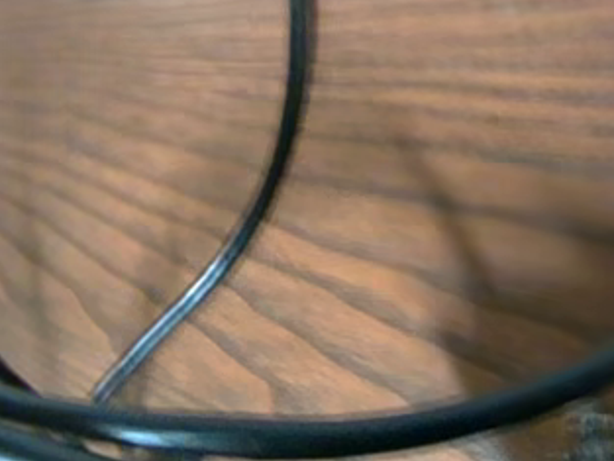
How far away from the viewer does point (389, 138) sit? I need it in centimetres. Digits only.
15.1
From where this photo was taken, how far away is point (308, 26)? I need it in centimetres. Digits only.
18.0
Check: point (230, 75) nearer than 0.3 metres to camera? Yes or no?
yes
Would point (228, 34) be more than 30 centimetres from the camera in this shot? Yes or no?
no
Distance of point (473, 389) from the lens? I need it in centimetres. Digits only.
12.3
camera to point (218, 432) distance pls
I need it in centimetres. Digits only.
7.9
